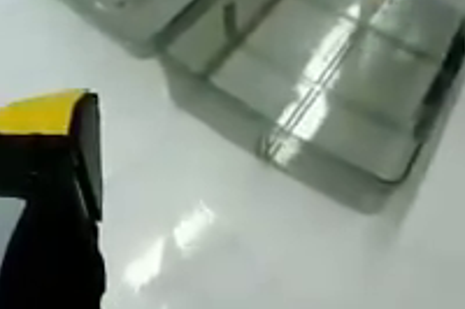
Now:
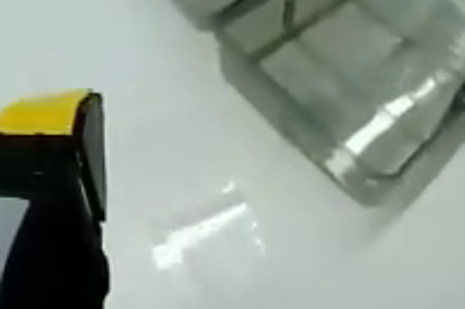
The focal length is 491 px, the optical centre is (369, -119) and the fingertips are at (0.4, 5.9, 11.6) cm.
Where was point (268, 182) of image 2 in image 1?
[246, 205]
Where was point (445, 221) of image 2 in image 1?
[451, 213]
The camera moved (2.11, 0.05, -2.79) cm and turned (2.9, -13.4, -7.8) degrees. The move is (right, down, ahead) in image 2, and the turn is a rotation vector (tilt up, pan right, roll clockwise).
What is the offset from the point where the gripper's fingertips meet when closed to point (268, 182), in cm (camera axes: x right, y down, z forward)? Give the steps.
In image 1: (246, 205)
Lens distortion: too large to triangulate
Depth by eye ≈ 19.7 cm
Right of the camera ≈ -4.8 cm
Down from the camera ≈ 14.3 cm
From the fingertips = (right, down, depth) - fingertips = (-4.8, 14.3, 19.7) - (0.4, 5.9, 11.6) = (-5.2, 8.4, 8.1) cm
If I closed now, would that point be between the fingertips? no
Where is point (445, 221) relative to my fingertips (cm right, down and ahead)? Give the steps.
In image 1: (451, 213)
Lens distortion: too large to triangulate
Depth by eye ≈ 19.3 cm
Right of the camera ≈ 3.7 cm
Down from the camera ≈ 16.5 cm
From the fingertips = (right, down, depth) - fingertips = (3.7, 16.5, 19.3) - (0.4, 5.9, 11.6) = (3.3, 10.6, 7.7) cm
If I closed now, would that point be between the fingertips? no
